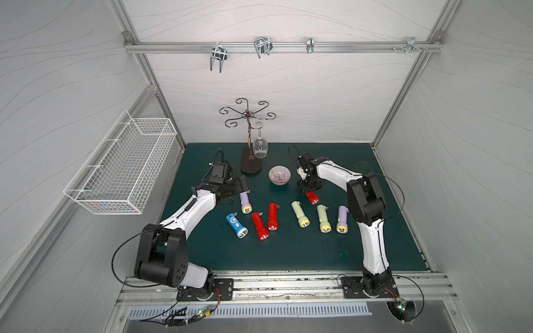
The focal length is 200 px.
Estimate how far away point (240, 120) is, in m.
0.904
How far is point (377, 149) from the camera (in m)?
1.284
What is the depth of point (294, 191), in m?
1.055
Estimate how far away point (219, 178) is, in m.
0.695
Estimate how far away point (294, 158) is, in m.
1.184
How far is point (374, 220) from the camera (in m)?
0.606
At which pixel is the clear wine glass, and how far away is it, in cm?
(259, 143), 91.0 cm
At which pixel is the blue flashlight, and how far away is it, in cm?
(241, 232), 86.0 cm
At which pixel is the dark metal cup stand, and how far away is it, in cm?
(249, 164), 113.7 cm
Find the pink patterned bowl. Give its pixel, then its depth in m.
(278, 175), 1.075 m
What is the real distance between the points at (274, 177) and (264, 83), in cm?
46.6
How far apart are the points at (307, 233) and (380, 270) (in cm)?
31.6
